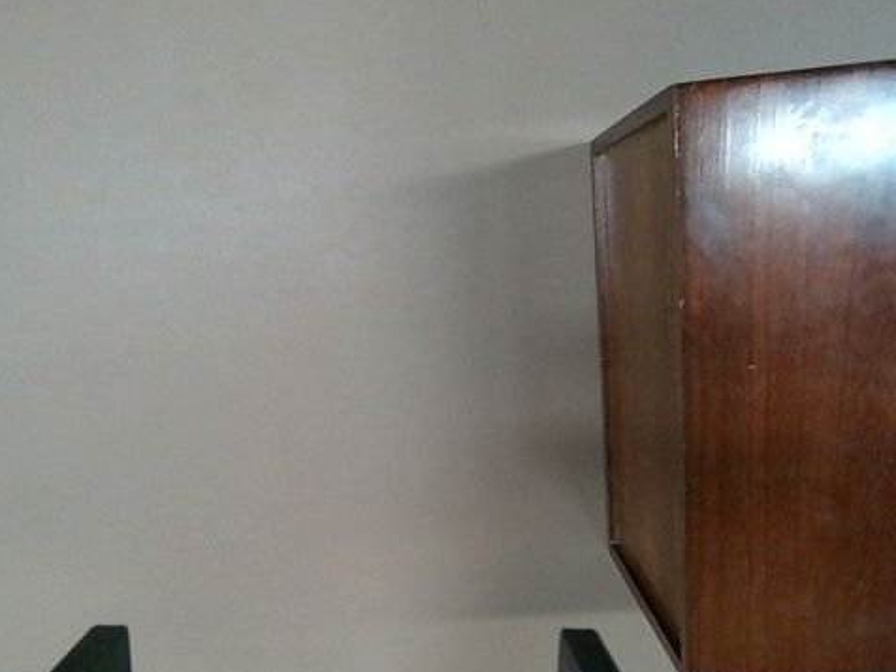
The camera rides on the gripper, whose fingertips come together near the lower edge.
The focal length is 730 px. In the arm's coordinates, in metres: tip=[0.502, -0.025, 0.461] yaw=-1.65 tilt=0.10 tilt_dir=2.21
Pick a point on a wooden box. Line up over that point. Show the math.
Wooden box: pixel (791, 219)
Where the gripper would land: (418, 382)
Error right in the image ≈ 0.205 m
Error up in the image ≈ 0.115 m
Image right, in the arm's axes = (cos(yaw), sin(yaw)) = (cos(-1.65), sin(-1.65)) = (-0.079, -0.997)
Image up, in the arm's axes = (-sin(yaw), cos(yaw)) = (0.997, -0.079)
Move = error right × image right + error up × image up = 0.205 × (-0.079, -0.997) + 0.115 × (0.997, -0.079) = (0.098, -0.213) m
Goal = tip + move = (0.502, -0.025) + (0.098, -0.213) = (0.600, -0.238) m
Distance to move = √(0.098² + (-0.213)²) = 0.234 m
Lined up before the move (within 0.02 m)? 0.234 ≥ 0.02, so no
